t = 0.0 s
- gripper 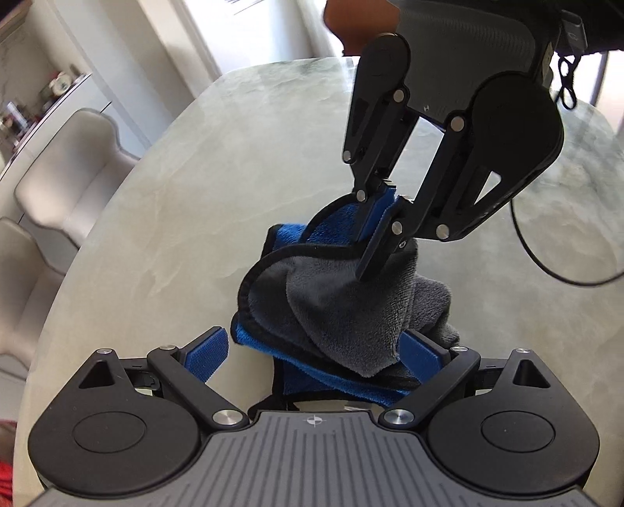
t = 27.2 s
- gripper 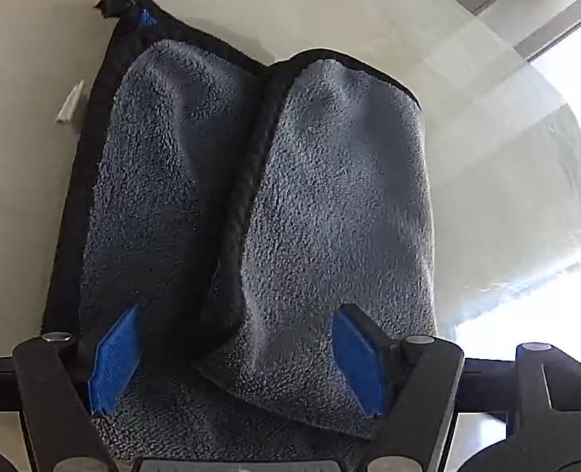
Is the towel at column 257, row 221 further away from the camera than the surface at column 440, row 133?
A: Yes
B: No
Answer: B: No
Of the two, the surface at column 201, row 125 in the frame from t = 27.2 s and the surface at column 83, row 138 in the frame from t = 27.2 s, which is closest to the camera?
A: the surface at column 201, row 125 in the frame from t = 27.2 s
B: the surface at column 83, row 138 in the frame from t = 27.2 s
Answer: B: the surface at column 83, row 138 in the frame from t = 27.2 s
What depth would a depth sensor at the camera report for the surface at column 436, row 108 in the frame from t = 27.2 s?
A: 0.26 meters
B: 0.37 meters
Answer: B: 0.37 meters
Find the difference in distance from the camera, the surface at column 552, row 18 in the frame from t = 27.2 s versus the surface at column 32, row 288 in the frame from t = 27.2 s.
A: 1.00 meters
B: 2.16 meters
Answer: A: 1.00 meters
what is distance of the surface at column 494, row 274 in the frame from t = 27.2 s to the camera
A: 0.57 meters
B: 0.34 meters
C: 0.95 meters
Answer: B: 0.34 meters
